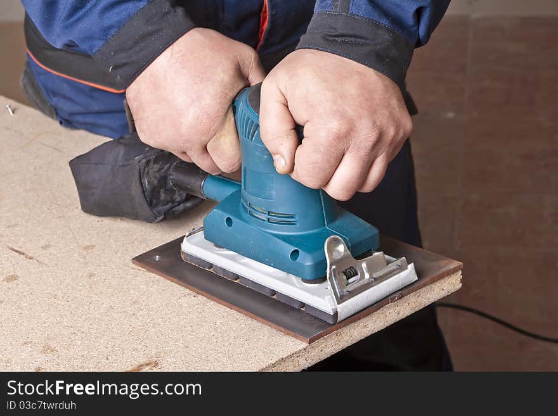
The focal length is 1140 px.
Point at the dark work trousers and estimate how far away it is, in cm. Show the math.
Location: (392, 223)
Edges: (27, 68), (449, 356)
Size in the image = sqrt((449 - 27)^2 + (356 - 68)^2) = 511 px
Actual size ≈ 49.8 cm
Depth = focal length * actual size / size in the image = 1140 * 49.8 / 511 = 111.1 cm
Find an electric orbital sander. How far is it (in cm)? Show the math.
Location: (286, 234)
Edges: (184, 162), (376, 301)
Size in the image = sqrt((376 - 184)^2 + (301 - 162)^2) = 237 px
Actual size ≈ 16.0 cm
Depth = focal length * actual size / size in the image = 1140 * 16.0 / 237 = 77.0 cm
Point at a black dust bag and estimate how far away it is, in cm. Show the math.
Location: (129, 182)
Edges: (70, 166), (201, 199)
Size in the image = sqrt((201 - 70)^2 + (199 - 166)^2) = 135 px
Actual size ≈ 10.3 cm
Depth = focal length * actual size / size in the image = 1140 * 10.3 / 135 = 87.0 cm
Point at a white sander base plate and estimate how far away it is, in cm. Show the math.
Location: (295, 283)
Edges: (182, 251), (416, 279)
Size in the image = sqrt((416 - 182)^2 + (279 - 251)^2) = 236 px
Actual size ≈ 15.8 cm
Depth = focal length * actual size / size in the image = 1140 * 15.8 / 236 = 76.3 cm
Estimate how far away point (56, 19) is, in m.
0.862
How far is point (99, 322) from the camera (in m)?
0.747
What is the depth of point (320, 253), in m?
0.752
